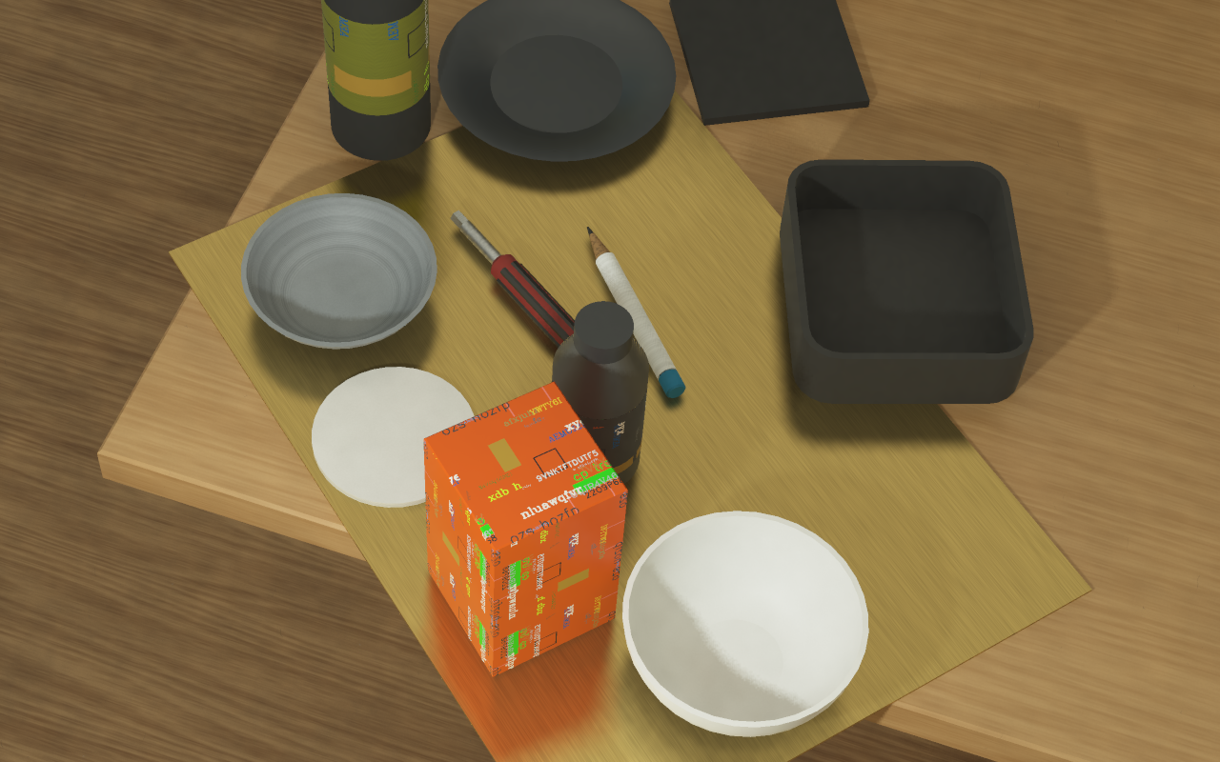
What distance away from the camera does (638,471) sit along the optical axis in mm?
1245

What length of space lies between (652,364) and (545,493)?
0.209 metres

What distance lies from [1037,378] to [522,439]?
1.129 ft

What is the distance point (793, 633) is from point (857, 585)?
0.052 metres

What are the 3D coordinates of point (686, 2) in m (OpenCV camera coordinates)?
(0.048, -0.238, 1.445)

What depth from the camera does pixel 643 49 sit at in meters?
1.410

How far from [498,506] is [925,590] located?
259 millimetres

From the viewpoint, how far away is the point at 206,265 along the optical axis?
51.67 inches

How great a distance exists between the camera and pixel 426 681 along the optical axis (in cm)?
185.6

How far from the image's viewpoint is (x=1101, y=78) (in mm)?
1433

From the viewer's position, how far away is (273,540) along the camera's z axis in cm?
192.5

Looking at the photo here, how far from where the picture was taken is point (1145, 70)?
4.720ft

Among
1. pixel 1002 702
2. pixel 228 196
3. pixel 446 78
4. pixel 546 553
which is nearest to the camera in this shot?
pixel 546 553

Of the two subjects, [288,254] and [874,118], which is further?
[874,118]

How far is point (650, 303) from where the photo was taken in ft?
4.304

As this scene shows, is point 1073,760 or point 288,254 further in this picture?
point 288,254

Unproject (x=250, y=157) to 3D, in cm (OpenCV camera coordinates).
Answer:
(-33.9, -21.1, 216.6)
